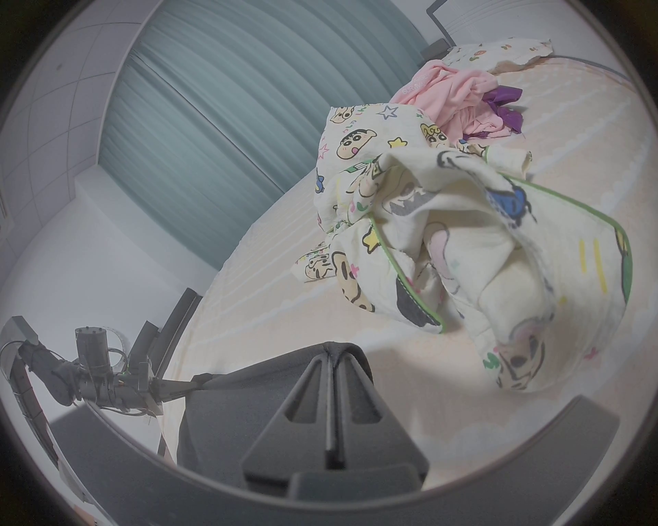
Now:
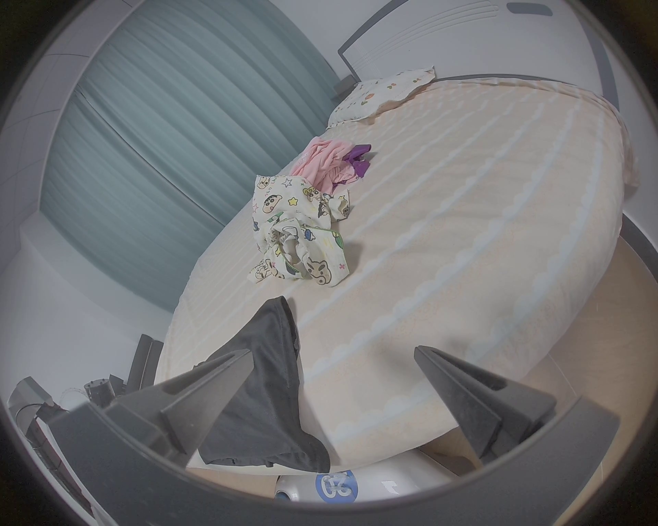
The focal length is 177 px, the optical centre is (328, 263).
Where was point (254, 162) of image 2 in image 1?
[325, 126]
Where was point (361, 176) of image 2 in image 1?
[517, 131]
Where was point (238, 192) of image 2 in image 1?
[304, 160]
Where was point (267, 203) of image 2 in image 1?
[347, 143]
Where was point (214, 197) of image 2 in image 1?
[277, 161]
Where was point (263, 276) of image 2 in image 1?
[319, 276]
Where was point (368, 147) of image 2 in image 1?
[518, 93]
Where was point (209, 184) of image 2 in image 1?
[273, 147]
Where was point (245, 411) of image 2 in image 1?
out of view
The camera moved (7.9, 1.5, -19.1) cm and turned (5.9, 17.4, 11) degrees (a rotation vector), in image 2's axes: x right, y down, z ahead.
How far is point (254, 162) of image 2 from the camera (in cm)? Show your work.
Same point in image 1: (325, 126)
Lens distortion: too large to triangulate
Depth ≈ 135.5 cm
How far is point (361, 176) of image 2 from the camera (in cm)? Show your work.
Same point in image 1: (517, 131)
Lens distortion: too large to triangulate
Depth ≈ 38.9 cm
